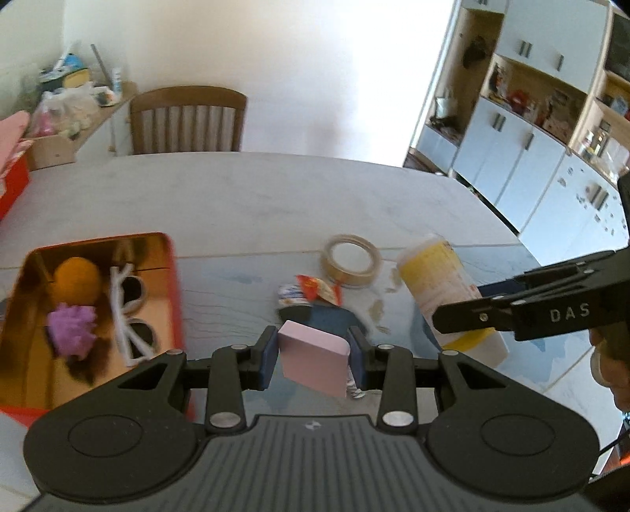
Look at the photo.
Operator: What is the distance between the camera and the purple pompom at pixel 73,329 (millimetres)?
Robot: It's roughly 187 millimetres from the lens.
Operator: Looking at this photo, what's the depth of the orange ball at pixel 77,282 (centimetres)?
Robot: 21.6 centimetres.
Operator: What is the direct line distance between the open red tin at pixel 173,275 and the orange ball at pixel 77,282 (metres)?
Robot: roughly 0.105 metres
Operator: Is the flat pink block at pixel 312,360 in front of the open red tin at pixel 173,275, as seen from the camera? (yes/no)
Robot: Yes.
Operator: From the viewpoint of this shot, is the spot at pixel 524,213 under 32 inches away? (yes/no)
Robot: No.
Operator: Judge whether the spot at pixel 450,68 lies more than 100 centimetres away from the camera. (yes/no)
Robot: Yes.
